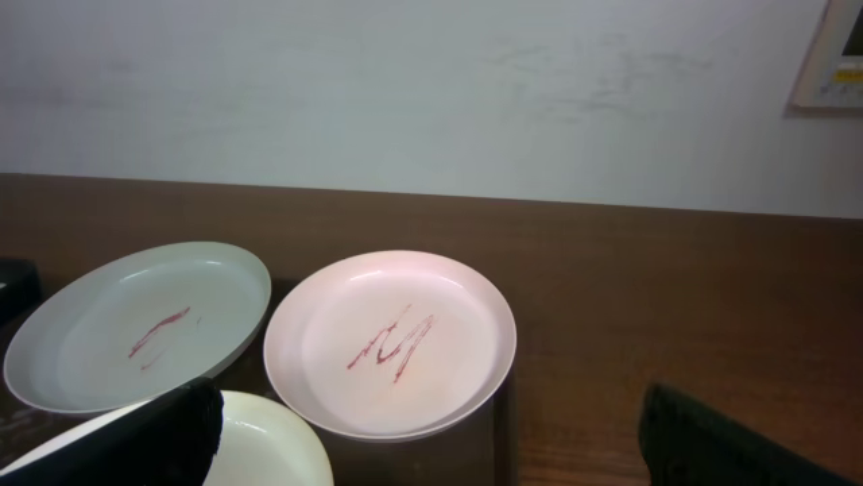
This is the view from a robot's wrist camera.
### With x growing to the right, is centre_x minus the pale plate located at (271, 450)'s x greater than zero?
Yes.

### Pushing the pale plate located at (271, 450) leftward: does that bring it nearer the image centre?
No.

